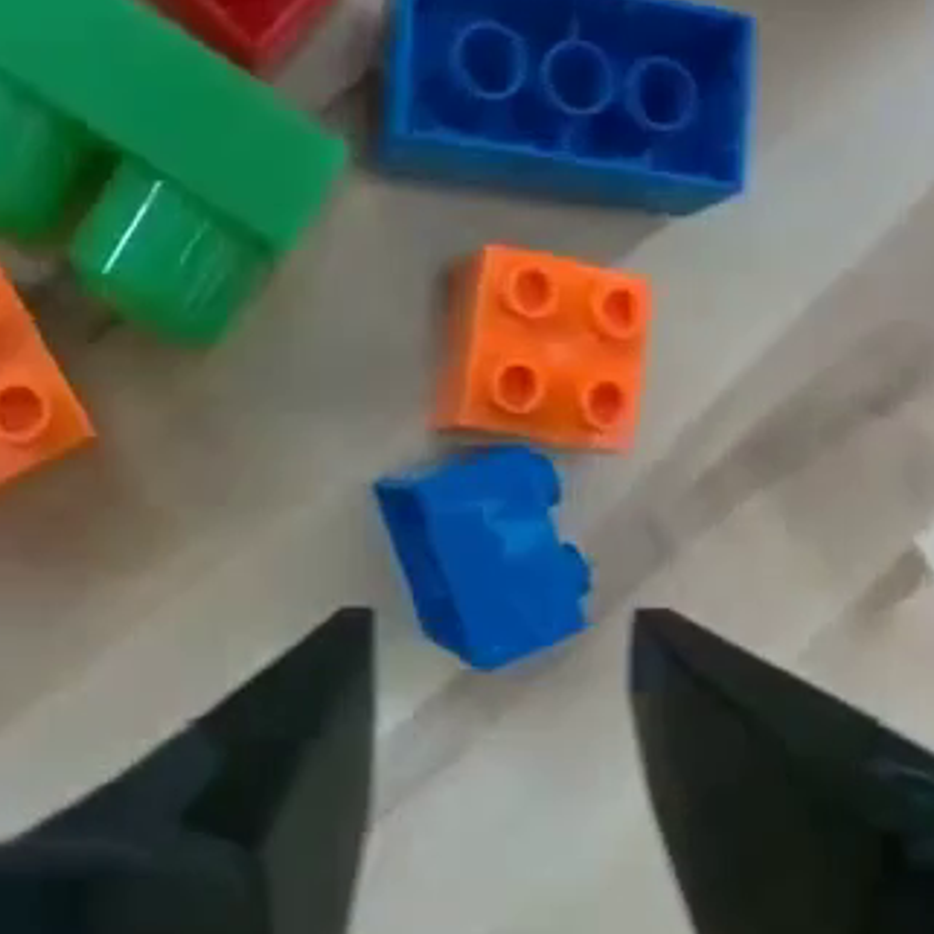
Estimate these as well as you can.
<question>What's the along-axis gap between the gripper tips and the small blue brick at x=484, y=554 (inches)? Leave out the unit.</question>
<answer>1.6</answer>
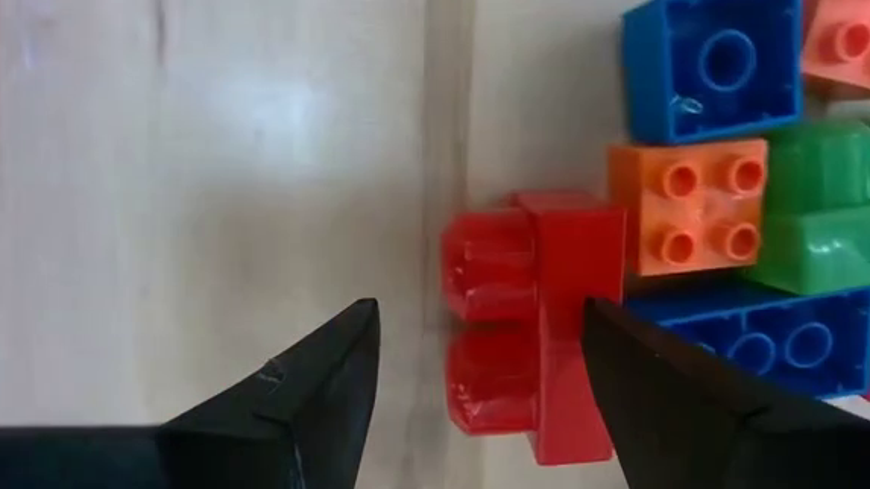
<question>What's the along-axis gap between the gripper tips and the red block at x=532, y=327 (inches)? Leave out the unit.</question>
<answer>0.3</answer>
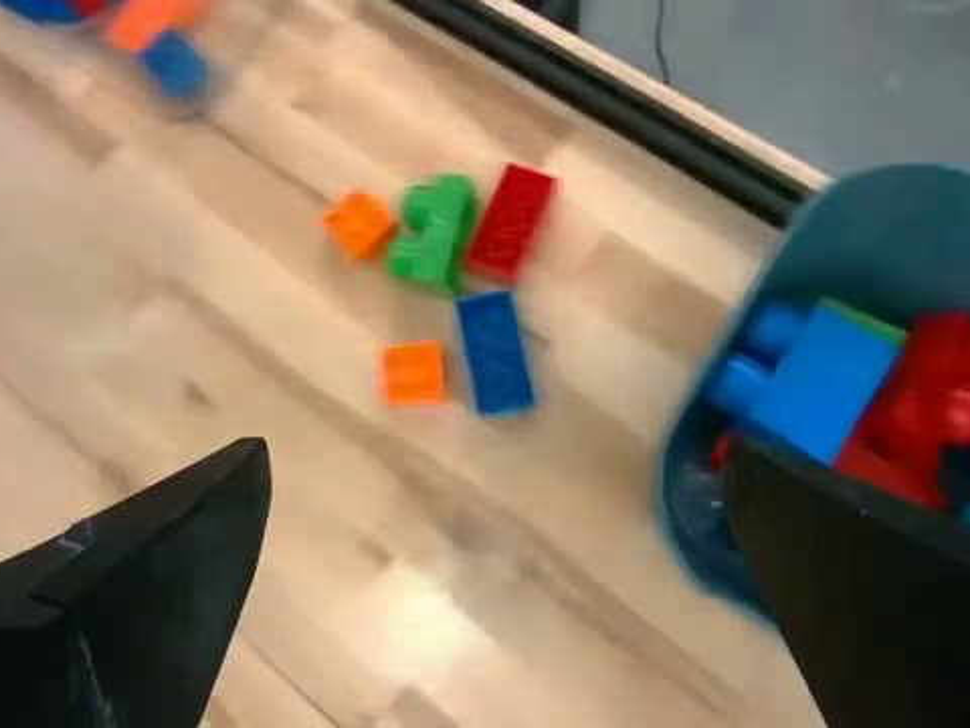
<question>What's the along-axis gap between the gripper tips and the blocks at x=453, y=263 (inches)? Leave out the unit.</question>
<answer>10.3</answer>
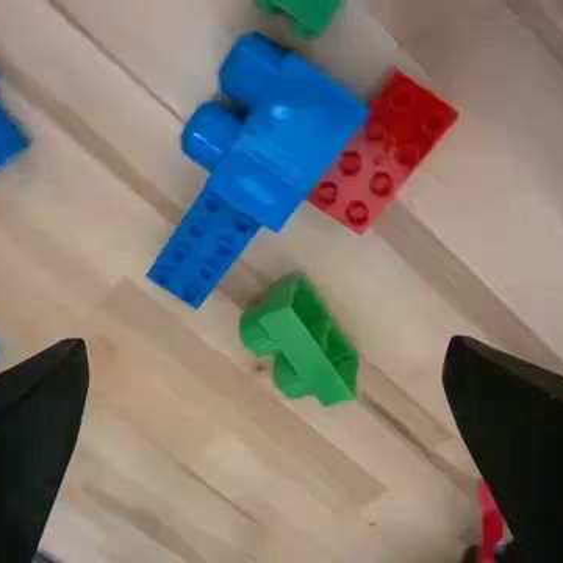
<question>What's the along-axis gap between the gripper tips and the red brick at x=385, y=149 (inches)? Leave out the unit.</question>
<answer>4.6</answer>
